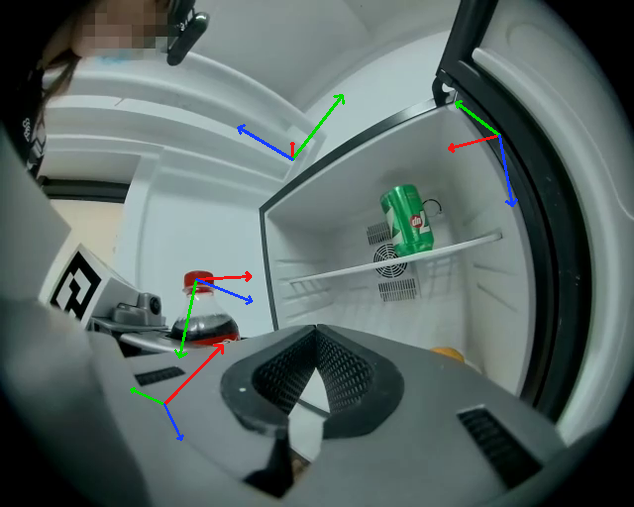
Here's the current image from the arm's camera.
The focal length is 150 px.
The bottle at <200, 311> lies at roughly 9.4 centimetres from the camera.
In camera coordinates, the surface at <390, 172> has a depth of 22.1 centimetres.
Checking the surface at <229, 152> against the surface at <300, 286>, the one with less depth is the surface at <300, 286>.
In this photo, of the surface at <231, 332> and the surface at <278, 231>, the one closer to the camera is the surface at <231, 332>.
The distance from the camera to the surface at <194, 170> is 67.6 centimetres.
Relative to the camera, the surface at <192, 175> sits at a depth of 66.5 centimetres.
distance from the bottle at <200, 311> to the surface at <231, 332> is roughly 2.9 centimetres
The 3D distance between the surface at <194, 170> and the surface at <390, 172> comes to 103.6 centimetres.
